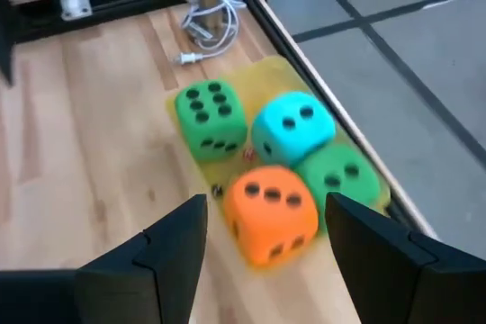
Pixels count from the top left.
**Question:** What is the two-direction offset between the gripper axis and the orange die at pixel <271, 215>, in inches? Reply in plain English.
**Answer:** The in-plane displacement from the gripper axis to the orange die at pixel <271, 215> amounts to 0.5 in right and 3.7 in down.

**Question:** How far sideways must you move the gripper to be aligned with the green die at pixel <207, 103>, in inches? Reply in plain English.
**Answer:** To be in line with the green die at pixel <207, 103>, the fingertips should slide 2.3 in left.

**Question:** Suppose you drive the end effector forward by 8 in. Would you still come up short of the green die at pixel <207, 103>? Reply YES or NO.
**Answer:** YES

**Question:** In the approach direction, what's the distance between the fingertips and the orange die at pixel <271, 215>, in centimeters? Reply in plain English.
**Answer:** Moving straight along its axis, the tool tip reaches the level of the orange die at pixel <271, 215> after 15.5 cm.

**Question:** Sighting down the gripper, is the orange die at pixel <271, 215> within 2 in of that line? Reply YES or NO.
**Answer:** NO

